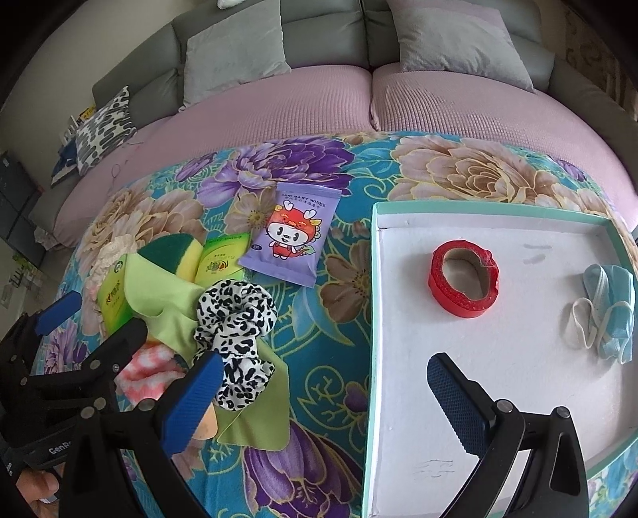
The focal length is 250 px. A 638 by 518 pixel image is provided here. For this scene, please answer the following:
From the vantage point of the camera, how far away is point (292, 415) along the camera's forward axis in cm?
14.8

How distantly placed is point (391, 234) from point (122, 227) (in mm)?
399

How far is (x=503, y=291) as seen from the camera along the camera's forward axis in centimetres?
15.1

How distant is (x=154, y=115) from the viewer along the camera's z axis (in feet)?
2.356

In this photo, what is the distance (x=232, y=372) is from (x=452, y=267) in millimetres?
170

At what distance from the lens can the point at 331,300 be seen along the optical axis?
180 mm

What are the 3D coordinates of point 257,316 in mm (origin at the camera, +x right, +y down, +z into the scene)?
(-40, 21, 145)

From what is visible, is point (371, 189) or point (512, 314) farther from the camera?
point (371, 189)

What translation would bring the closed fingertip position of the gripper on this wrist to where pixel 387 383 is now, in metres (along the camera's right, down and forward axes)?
(0.040, 0.029, 0.016)

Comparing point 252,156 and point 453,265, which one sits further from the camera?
point 252,156

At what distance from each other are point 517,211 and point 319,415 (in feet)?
0.738

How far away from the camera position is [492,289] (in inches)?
5.49

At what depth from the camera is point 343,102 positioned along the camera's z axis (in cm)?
37.3

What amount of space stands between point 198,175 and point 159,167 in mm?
194

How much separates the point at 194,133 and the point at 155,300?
0.478 meters

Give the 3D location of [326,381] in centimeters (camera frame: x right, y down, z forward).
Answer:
(0.2, 6.7, 15.5)

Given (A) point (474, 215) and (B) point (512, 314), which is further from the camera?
(A) point (474, 215)

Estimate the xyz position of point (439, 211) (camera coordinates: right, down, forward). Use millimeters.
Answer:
(92, -56, 174)

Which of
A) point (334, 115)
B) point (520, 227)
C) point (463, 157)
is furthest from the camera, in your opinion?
point (334, 115)

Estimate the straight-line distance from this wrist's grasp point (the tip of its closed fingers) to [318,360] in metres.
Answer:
0.038

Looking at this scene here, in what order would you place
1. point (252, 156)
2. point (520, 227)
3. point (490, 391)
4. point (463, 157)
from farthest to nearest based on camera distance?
point (252, 156)
point (463, 157)
point (520, 227)
point (490, 391)

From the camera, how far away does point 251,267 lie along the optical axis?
0.183 m

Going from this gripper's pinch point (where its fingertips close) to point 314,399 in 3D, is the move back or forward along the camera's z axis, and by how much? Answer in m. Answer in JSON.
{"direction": "forward", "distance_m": 0.021}

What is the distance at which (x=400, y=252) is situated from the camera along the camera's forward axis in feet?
0.609

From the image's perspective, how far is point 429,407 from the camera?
0.132 m

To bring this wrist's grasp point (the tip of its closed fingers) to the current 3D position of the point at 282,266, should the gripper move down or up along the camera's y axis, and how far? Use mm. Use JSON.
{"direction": "up", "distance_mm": 48}

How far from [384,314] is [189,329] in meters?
0.139
